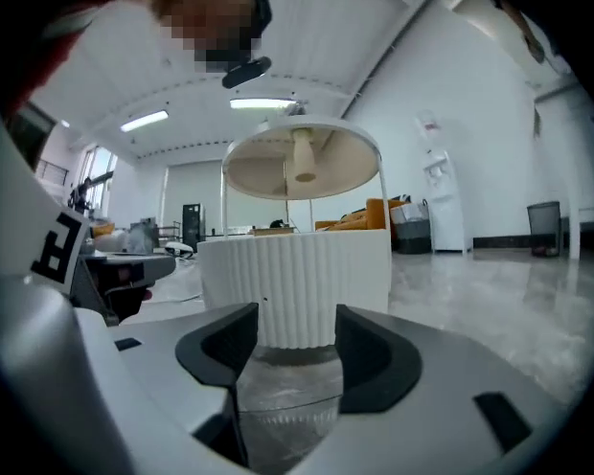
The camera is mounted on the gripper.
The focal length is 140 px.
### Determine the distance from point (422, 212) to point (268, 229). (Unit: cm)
244.8 cm

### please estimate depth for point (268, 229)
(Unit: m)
2.826 m

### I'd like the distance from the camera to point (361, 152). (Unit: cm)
38.2 cm

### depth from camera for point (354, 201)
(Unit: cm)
262.1 cm

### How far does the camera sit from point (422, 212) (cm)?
97.7 cm

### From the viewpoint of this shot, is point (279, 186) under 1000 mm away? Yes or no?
yes

